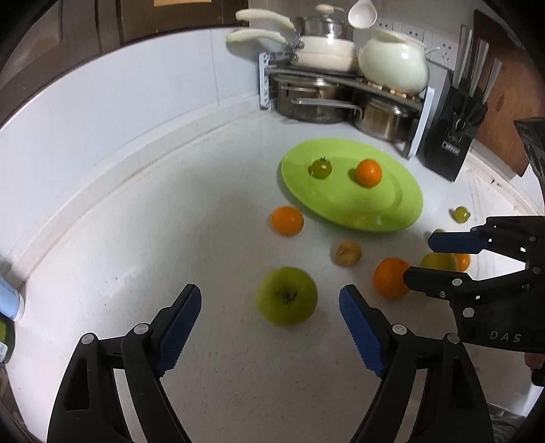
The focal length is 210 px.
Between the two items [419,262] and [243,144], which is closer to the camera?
[419,262]

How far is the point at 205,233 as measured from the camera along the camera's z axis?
0.24 metres

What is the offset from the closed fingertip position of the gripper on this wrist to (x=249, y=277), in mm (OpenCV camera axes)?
(-20, 11, 73)

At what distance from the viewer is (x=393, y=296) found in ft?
0.54

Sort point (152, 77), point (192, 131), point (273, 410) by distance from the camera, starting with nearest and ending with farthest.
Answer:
point (273, 410)
point (152, 77)
point (192, 131)

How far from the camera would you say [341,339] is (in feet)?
0.53

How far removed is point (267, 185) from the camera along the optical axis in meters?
0.29

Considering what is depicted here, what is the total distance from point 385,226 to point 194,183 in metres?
0.27

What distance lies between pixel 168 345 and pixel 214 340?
111mm

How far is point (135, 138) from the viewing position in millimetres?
308

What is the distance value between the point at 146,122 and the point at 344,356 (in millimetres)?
462

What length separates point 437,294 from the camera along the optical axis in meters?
0.10

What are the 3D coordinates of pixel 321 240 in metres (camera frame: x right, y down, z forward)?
(0.057, 0.010, 0.231)

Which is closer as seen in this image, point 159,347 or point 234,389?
point 159,347

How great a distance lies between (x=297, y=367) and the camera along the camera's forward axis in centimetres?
14.8

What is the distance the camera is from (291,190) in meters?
0.26

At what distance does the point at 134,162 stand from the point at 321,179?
337mm

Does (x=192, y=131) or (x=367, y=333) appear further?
(x=192, y=131)

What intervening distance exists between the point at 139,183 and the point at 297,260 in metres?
0.30

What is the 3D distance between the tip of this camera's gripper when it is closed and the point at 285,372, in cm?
8.5

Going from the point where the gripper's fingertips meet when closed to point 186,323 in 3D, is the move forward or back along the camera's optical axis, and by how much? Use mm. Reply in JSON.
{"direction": "back", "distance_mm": 44}

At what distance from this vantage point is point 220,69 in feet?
1.18

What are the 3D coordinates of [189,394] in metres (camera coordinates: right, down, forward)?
(-0.069, 0.140, 0.130)

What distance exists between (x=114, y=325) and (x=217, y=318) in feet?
0.40

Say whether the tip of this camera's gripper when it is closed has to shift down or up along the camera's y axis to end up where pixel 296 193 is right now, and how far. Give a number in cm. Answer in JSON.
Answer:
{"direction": "up", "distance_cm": 8.0}

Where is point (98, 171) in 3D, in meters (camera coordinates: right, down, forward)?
(-0.307, -0.107, 0.271)

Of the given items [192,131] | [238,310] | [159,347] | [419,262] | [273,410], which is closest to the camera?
[159,347]
